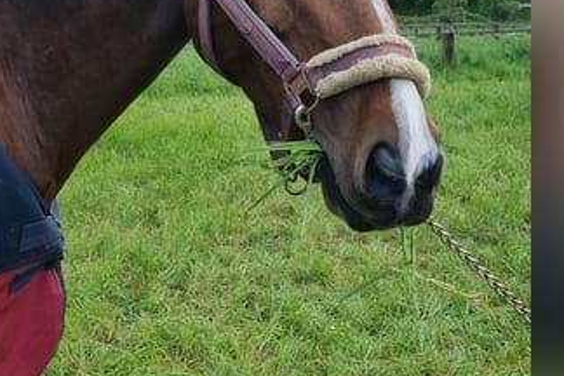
**The lead rope — depth? Report lengths in m.**
About 0.943 metres

